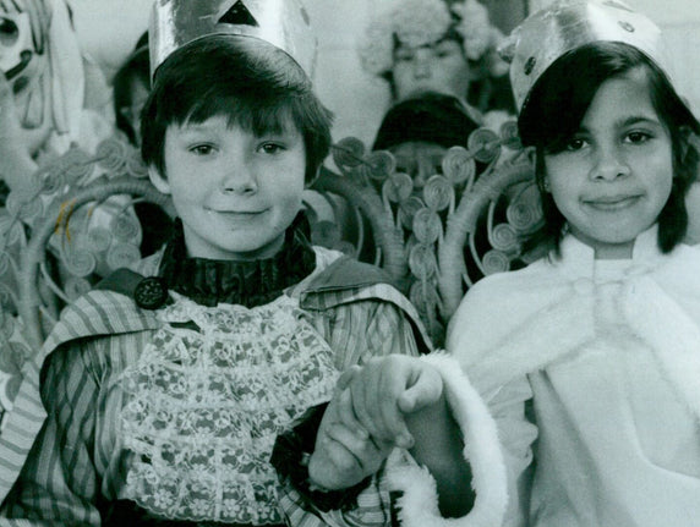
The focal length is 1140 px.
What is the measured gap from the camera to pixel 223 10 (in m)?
1.31

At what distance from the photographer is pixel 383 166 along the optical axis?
4.87 feet

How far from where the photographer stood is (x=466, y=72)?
165 centimetres

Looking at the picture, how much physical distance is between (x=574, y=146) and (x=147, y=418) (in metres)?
0.58

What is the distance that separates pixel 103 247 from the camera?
150 centimetres

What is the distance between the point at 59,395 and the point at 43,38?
573mm

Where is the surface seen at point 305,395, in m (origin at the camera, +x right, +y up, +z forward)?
(-0.05, -0.15, 1.27)

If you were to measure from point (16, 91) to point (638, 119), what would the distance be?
86 centimetres

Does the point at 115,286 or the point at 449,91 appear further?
the point at 449,91

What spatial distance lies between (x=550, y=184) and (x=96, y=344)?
0.57 metres

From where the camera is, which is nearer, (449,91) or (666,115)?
(666,115)

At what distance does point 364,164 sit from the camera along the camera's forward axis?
4.87 feet

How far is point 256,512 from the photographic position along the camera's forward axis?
4.08 ft

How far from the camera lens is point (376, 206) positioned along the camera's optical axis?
147 centimetres

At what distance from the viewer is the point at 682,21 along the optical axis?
5.12ft

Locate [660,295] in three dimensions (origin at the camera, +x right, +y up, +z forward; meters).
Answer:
(0.35, -0.04, 1.29)

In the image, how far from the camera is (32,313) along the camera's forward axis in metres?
1.49

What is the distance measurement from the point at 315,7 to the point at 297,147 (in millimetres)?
338

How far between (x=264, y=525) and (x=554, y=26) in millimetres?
660

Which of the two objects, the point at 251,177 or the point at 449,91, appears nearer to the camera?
the point at 251,177

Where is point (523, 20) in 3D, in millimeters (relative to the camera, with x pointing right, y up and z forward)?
(232, 326, 1524)
